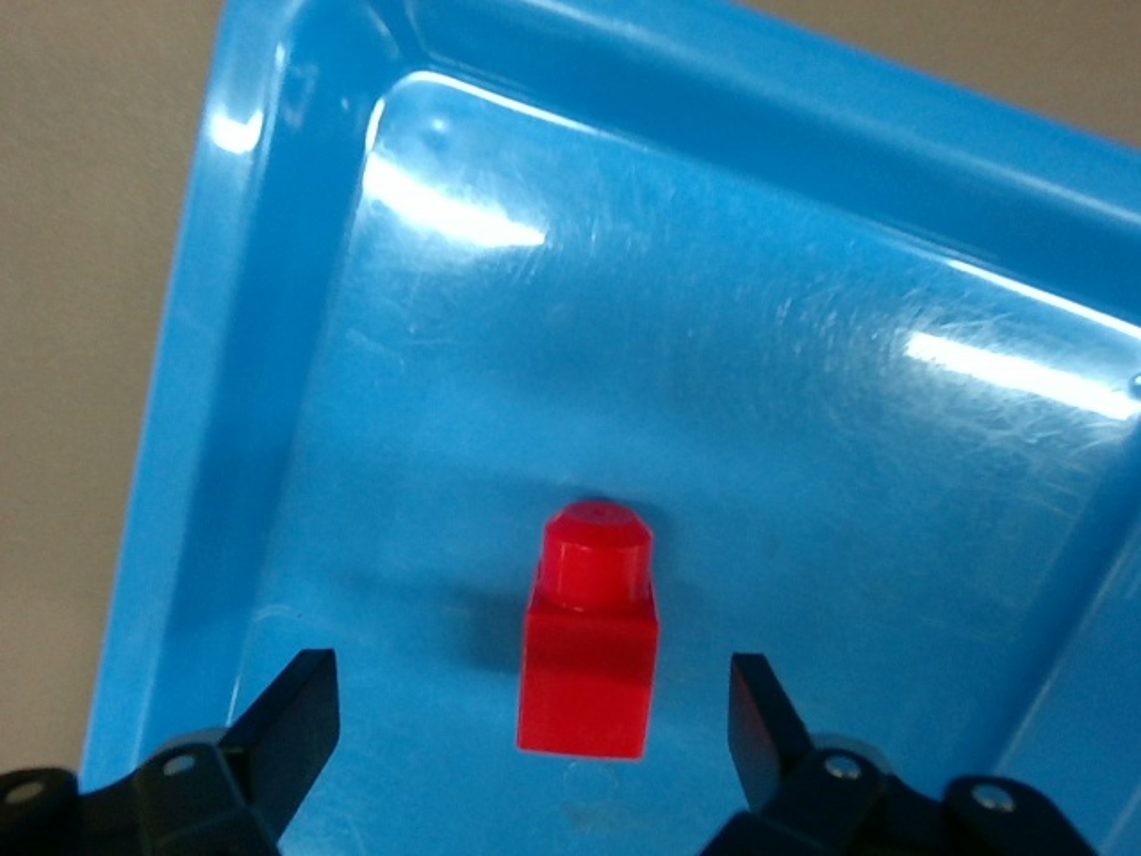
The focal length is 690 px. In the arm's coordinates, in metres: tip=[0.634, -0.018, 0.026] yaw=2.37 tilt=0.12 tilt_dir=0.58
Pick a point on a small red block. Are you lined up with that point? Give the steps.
Small red block: at (589, 642)
Where the gripper would land: (532, 697)
Offset right in the image ≈ 0.014 m
Offset up in the image ≈ 0.015 m
Image right, in the arm's axes = (cos(yaw), sin(yaw)) = (cos(2.37), sin(2.37)) = (-0.717, 0.697)
Image up, in the arm's axes = (-sin(yaw), cos(yaw)) = (-0.697, -0.717)
Move = offset right × image right + offset up × image up = 0.014 × (-0.717, 0.697) + 0.015 × (-0.697, -0.717) = (-0.020, -0.001) m
Target = tip + move = (0.634, -0.018) + (-0.020, -0.001) = (0.614, -0.019) m
Length of the move = √((-0.020)² + (-0.001)²) = 0.02002 m
Lined up (within 0.02 m)? 0.02002 ≥ 0.02, so no
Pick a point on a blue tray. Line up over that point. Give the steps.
Blue tray: at (714, 321)
Where the gripper would land: (532, 697)
Offset right in the image ≈ 0.045 m
Offset up in the image ≈ 0.086 m
Image right, in the arm's axes = (cos(yaw), sin(yaw)) = (cos(2.37), sin(2.37)) = (-0.717, 0.697)
Image up, in the arm's axes = (-sin(yaw), cos(yaw)) = (-0.697, -0.717)
Move = offset right × image right + offset up × image up = 0.045 × (-0.717, 0.697) + 0.086 × (-0.697, -0.717) = (-0.092, -0.030) m
Target = tip + move = (0.634, -0.018) + (-0.092, -0.030) = (0.542, -0.048) m
Length of the move = √((-0.092)² + (-0.030)²) = 0.097 m
Lined up before the move (within 0.02 m)? 0.097 ≥ 0.02, so no
